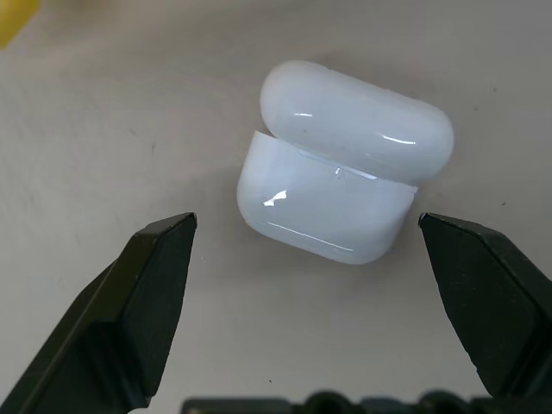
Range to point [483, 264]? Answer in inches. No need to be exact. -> Its depth is about 3 inches.
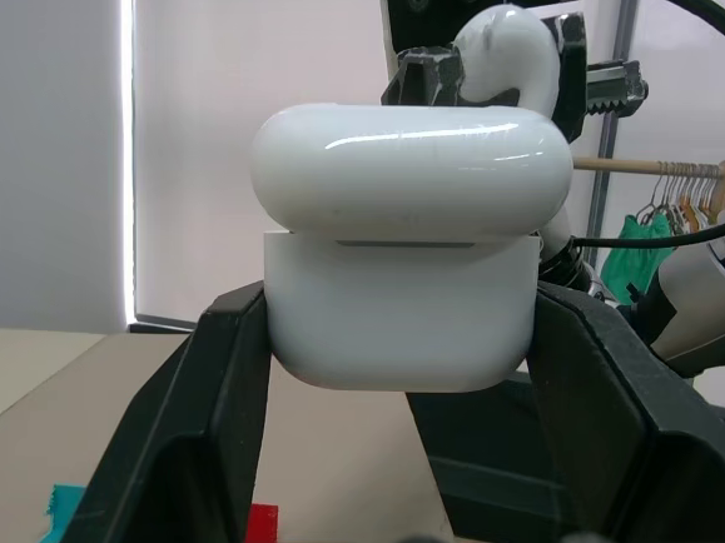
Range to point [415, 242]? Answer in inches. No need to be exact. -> Its depth is about 3 inches.
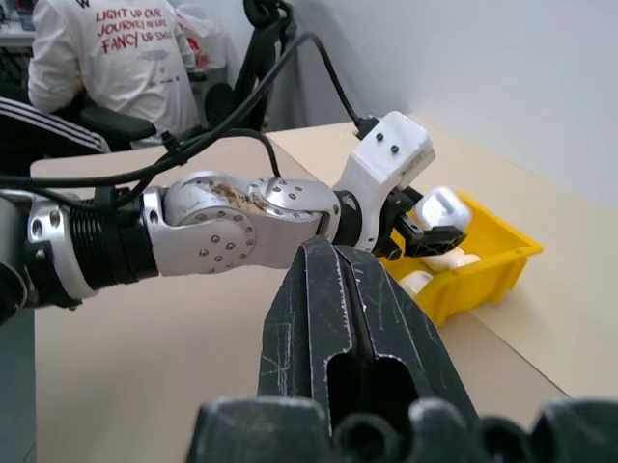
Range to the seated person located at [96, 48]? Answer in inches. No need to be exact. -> Its depth is about 41 inches.
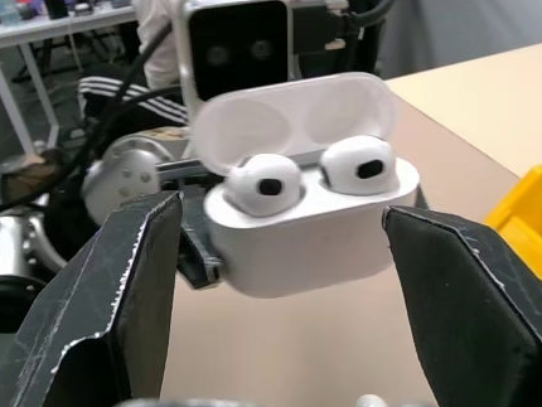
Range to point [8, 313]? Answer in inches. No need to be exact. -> Its depth is about 12 inches.
